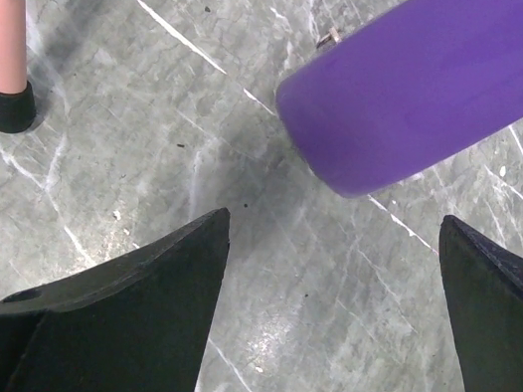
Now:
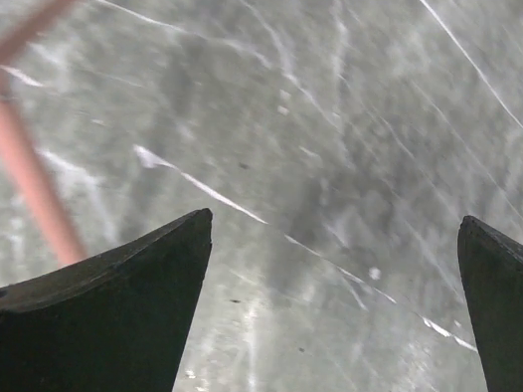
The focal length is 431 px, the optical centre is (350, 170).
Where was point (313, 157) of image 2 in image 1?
[281, 20]
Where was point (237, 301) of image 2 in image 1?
[182, 146]
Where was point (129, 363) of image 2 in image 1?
on the gripper
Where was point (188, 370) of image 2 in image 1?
[115, 210]
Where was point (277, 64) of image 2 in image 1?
out of view
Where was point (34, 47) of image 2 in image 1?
out of view
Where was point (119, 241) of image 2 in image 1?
[46, 54]
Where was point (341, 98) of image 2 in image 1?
out of view
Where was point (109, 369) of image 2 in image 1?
on the gripper
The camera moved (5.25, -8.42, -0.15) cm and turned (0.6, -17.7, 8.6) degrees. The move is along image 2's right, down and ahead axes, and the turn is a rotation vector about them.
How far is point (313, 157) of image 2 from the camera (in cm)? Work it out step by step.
In image 1: (281, 20)
Lens distortion: small
Corrected for the turn = (281, 20) rotated by (-0.6, 17.7, -8.6) degrees = (394, 28)
Shift in y = 28 - 157 = -129 px
Pixels from centre = 28 - 170 = -142 px
Depth = (focal length · move down - pixels from centre · move ahead) / shift = (431 · (-8.42) - (-142) · (-0.15)) / (-129) = (-3629.02 - 21.3) / (-129) = -3650.32 / (-129) = 28.3 cm
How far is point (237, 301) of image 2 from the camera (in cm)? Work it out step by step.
In image 1: (182, 146)
Lens distortion: small
Corrected for the turn = (182, 146) rotated by (-0.6, 17.7, -8.6) degrees = (321, 166)
Shift in y = 166 - 301 = -135 px
Pixels from centre = 166 - 170 = -4 px
Depth = (focal length · move down - pixels from centre · move ahead) / shift = (431 · (-8.42) - (-4) · (-0.15)) / (-135) = (-3629.02 - 0.6) / (-135) = -3629.62 / (-135) = 26.9 cm
